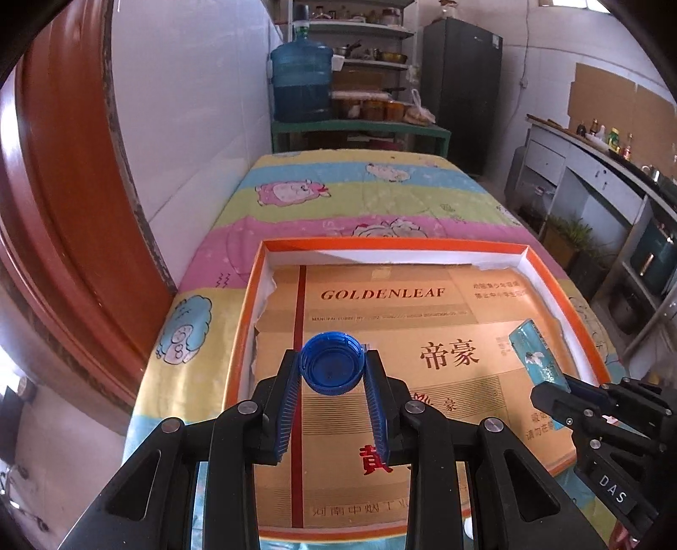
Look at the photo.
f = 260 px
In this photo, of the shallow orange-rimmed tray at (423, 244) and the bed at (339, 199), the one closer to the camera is the shallow orange-rimmed tray.
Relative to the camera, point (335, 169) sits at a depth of 47.8 centimeters.
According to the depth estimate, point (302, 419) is 15.0 centimeters from the camera.
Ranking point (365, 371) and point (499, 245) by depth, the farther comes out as point (499, 245).
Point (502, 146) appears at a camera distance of 170.7 centimeters.
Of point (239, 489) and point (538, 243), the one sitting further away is point (538, 243).
